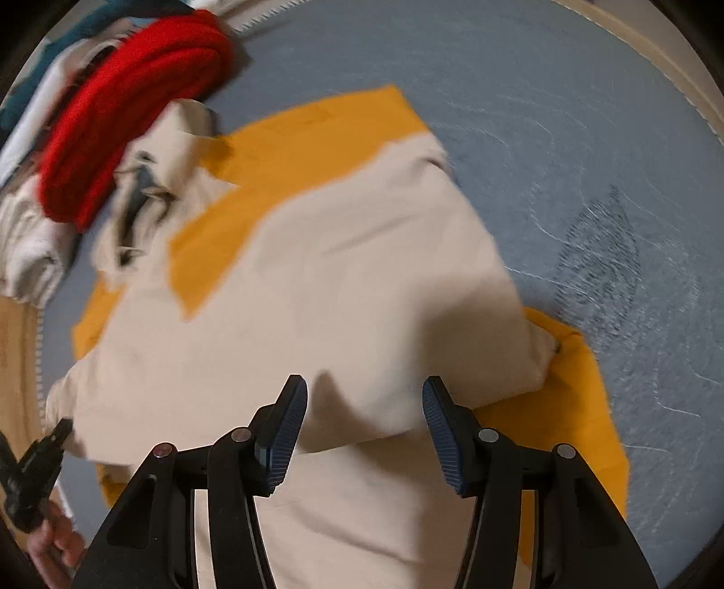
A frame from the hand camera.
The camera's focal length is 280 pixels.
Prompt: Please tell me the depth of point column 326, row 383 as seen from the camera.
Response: Roughly 5.7 inches from the viewpoint.

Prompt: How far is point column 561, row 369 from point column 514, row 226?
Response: Somewhere around 3.8 inches.

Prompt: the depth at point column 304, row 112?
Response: The camera is 9.1 inches from point column 304, row 112.

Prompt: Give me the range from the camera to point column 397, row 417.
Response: That's 5.2 inches.

